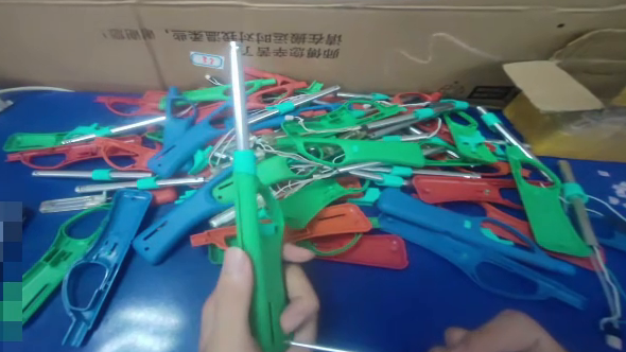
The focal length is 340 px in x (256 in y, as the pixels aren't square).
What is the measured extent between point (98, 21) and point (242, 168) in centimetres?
32.2

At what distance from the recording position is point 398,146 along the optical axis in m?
0.361

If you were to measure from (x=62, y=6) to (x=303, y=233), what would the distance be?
412 millimetres

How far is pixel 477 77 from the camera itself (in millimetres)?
436

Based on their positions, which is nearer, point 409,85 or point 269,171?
point 269,171

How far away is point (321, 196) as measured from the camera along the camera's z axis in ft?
1.105

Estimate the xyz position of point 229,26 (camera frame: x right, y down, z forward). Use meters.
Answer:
(-0.092, -0.221, 0.342)

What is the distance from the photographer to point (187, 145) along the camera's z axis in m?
0.337

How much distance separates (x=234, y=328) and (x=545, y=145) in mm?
402

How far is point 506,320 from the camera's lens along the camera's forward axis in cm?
21.2

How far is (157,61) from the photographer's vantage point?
0.390 m

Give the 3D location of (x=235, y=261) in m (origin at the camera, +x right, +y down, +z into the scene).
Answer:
(-0.047, 0.064, 0.210)

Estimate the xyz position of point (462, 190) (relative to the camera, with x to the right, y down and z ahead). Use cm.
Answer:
(14.0, 1.5, 36.7)

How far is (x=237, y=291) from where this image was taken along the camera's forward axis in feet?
0.664

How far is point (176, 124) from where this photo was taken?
35.5 cm

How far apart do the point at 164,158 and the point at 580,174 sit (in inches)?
17.43

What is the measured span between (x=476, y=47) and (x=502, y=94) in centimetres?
12.0

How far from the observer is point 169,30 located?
0.345 meters

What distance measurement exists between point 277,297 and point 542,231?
25.1 centimetres
